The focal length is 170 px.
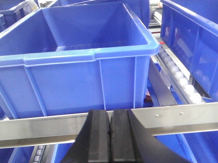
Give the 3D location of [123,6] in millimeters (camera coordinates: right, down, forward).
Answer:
(53, -256, 622)

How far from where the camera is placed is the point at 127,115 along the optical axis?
106 millimetres

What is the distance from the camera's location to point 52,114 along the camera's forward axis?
1.267ft

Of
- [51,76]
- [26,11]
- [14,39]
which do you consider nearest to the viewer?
[51,76]

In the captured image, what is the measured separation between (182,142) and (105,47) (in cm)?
48.0

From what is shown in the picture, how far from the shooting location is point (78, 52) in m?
0.30

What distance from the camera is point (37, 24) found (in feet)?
2.01

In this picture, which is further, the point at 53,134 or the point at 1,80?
the point at 53,134

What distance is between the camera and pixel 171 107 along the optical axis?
1.241ft

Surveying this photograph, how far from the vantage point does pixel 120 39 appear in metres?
0.75

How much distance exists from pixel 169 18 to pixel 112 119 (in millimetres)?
629

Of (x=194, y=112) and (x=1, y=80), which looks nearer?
(x=1, y=80)

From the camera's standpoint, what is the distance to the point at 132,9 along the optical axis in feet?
2.29

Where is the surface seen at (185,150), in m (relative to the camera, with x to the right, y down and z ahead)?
(0.273, 0.267, 0.609)

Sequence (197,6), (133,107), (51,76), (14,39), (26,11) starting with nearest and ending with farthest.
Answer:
(51,76)
(133,107)
(14,39)
(197,6)
(26,11)

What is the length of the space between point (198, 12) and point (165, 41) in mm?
173

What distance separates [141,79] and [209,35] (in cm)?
20.5

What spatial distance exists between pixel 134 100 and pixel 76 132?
161 mm

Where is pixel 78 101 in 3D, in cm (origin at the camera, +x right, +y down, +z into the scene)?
(-6.7, 5.5, 36.9)

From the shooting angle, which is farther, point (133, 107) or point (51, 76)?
point (133, 107)

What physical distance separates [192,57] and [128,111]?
0.44 metres

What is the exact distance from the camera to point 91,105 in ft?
1.25

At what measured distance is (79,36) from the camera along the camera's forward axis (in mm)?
730
